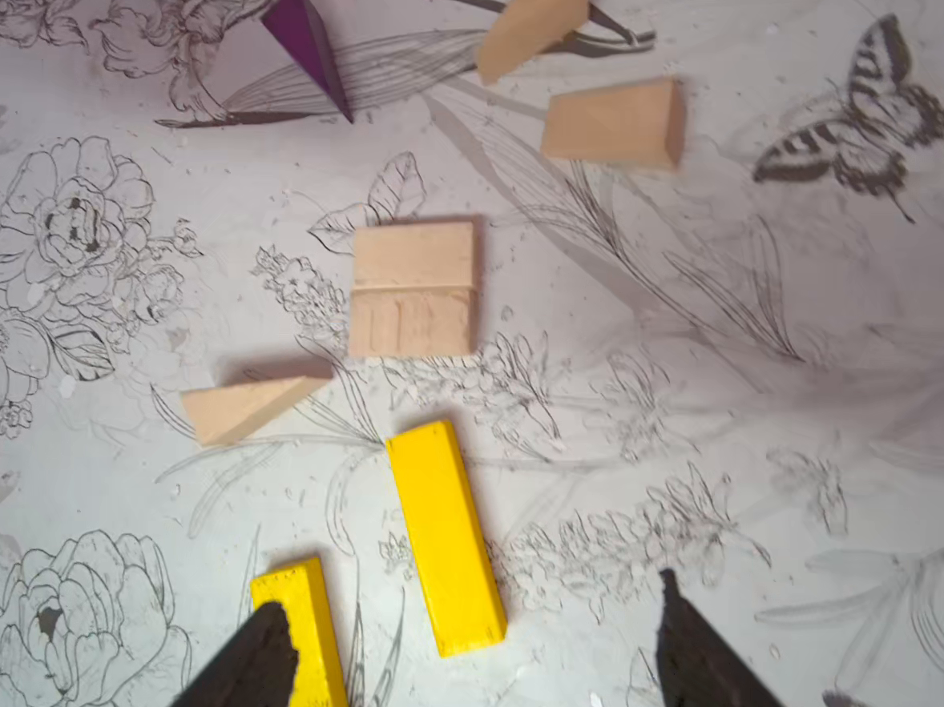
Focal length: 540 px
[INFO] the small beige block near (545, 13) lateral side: right
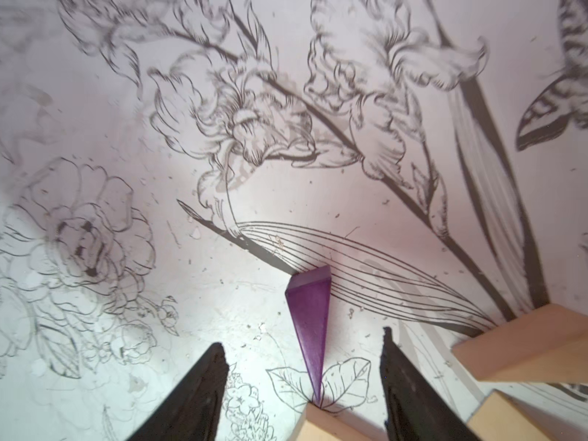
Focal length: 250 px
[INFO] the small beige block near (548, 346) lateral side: right
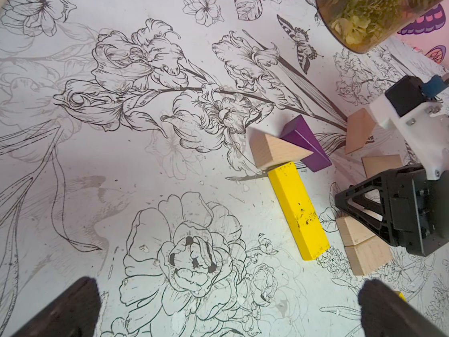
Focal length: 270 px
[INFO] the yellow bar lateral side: right
